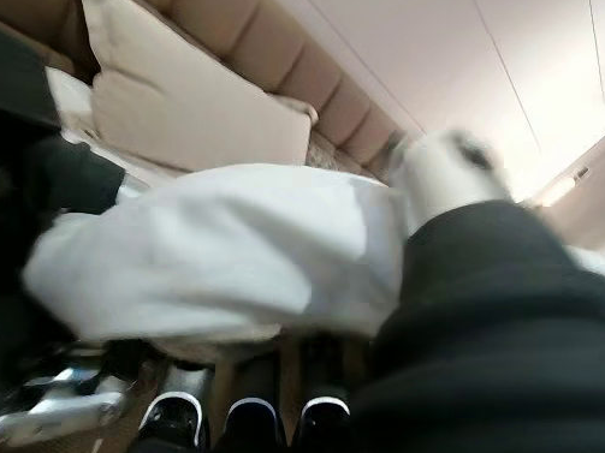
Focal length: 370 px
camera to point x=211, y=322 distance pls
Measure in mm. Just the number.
78
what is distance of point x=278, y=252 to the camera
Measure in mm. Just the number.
81
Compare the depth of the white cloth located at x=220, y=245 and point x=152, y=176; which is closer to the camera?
white cloth located at x=220, y=245
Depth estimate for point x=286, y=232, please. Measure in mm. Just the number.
81
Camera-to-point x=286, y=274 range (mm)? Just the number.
80
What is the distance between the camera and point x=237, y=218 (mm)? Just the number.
83
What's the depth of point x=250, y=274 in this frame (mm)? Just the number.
79
